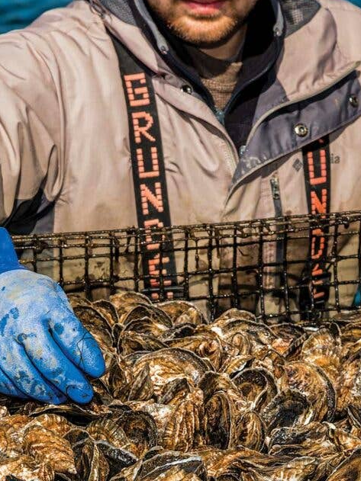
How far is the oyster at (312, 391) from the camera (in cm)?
343.9
